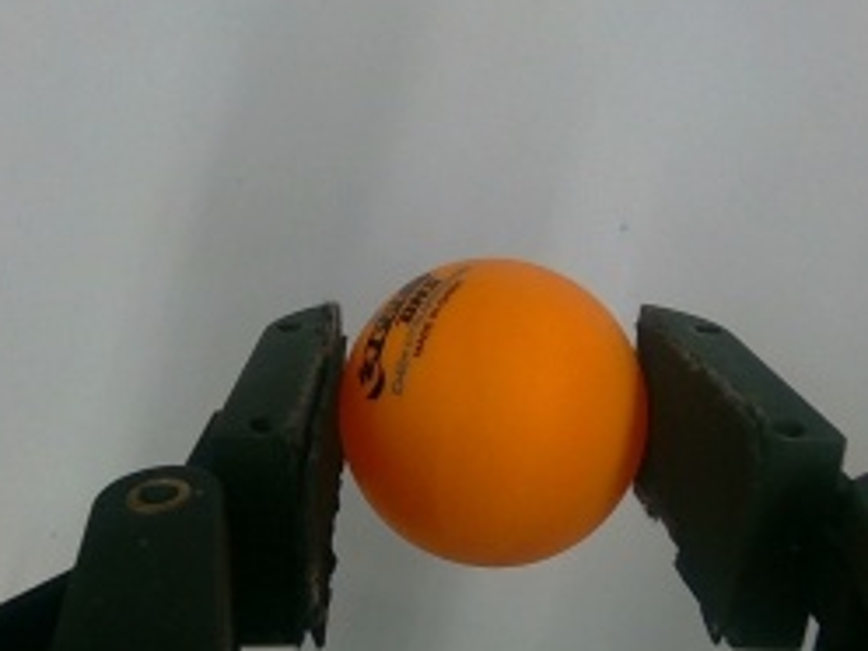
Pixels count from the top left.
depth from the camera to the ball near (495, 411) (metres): 0.075
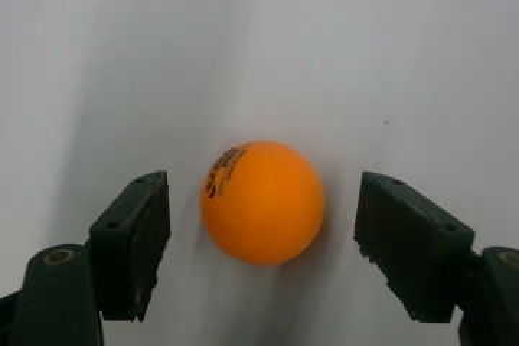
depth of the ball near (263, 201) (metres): 0.089
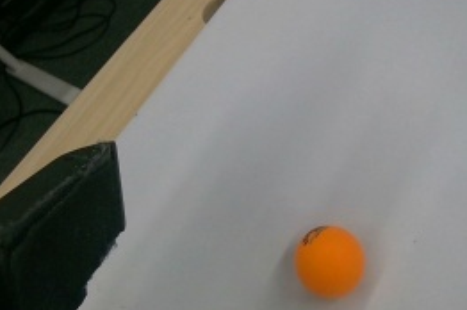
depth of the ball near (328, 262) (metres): 0.211
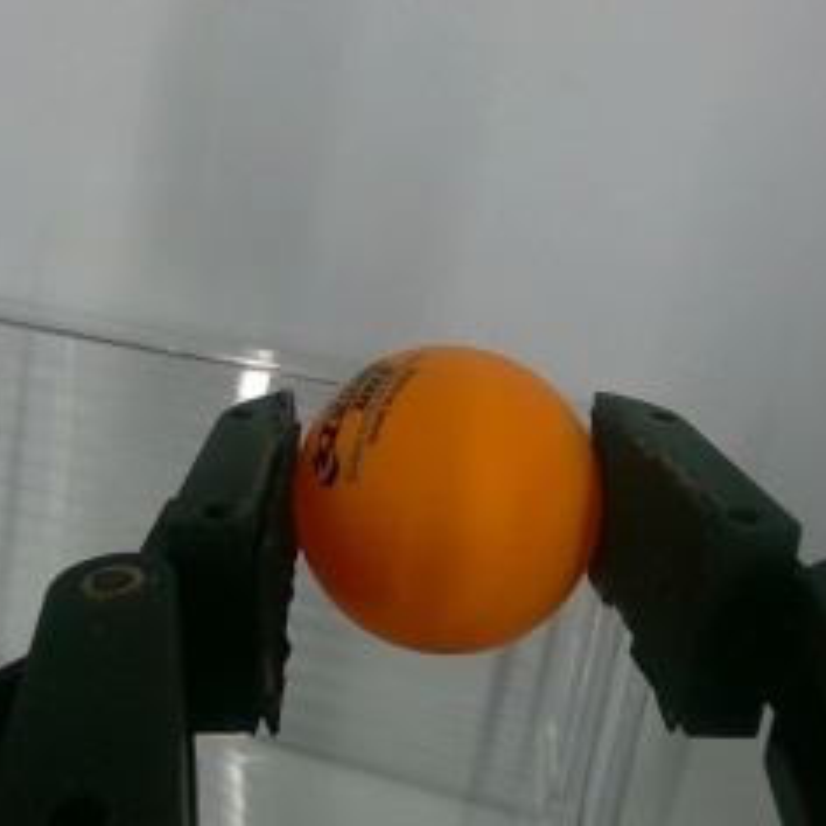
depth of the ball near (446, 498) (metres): 0.075
